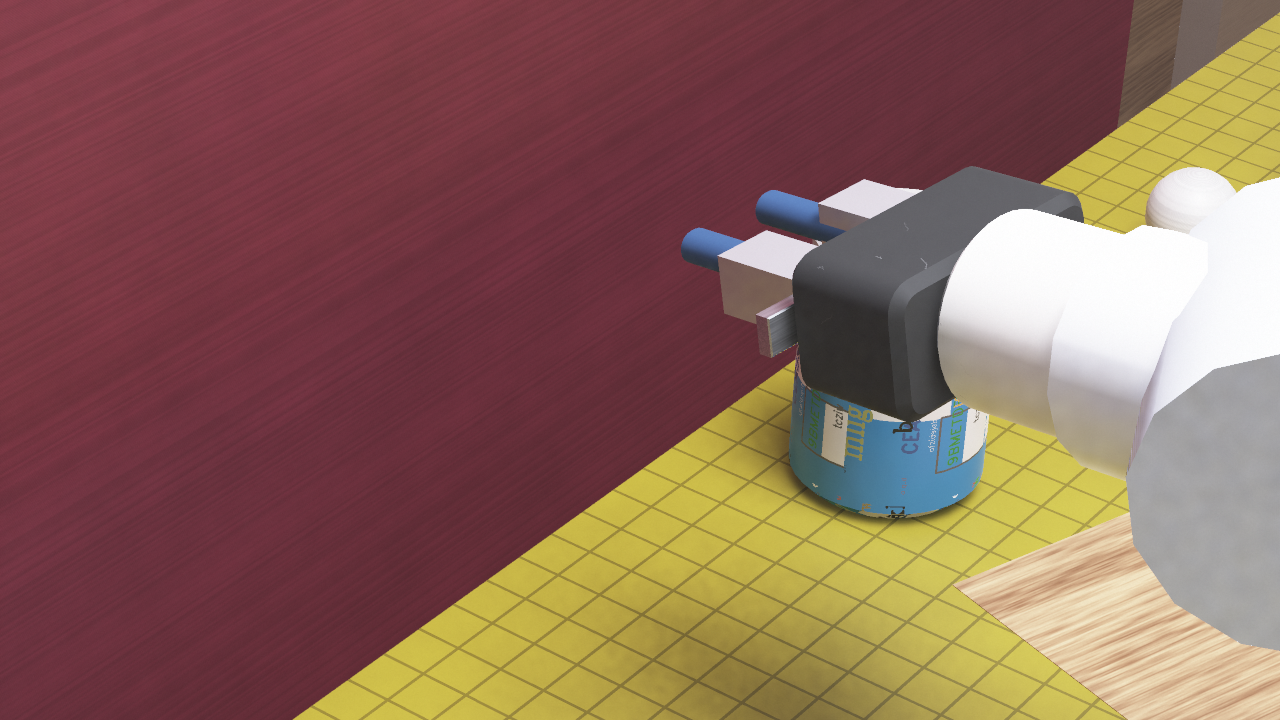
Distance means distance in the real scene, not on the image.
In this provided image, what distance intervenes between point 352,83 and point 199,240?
0.095 meters

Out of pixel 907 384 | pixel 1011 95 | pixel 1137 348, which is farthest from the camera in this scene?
pixel 1011 95

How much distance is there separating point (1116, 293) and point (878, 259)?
8.8 cm

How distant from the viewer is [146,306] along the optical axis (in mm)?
1187

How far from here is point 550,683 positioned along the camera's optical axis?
44.85 inches

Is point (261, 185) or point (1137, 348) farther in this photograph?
point (261, 185)

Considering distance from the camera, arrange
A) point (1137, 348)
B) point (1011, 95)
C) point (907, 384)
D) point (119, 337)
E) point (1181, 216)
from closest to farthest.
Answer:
point (1137, 348), point (907, 384), point (119, 337), point (1181, 216), point (1011, 95)

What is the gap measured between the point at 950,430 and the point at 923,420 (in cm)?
1.4

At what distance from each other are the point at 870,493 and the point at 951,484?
3.3 centimetres

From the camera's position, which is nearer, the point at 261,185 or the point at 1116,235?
the point at 1116,235

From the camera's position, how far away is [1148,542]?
2.918 feet

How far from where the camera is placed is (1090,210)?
4.783 feet

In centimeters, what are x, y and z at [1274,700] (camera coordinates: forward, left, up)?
(114.6, -23.1, -12.4)

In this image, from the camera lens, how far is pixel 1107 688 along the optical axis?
3.767 feet

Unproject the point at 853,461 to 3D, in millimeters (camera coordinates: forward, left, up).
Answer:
(1220, -83, -39)

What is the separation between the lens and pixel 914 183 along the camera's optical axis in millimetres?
1678

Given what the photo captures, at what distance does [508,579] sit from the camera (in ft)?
3.913

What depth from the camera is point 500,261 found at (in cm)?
137.5

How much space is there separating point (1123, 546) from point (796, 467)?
0.132 metres

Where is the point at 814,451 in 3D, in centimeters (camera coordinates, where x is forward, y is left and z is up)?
(123.2, -6.8, -3.6)

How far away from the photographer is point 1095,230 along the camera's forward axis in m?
0.968

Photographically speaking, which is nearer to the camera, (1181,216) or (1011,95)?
(1181,216)
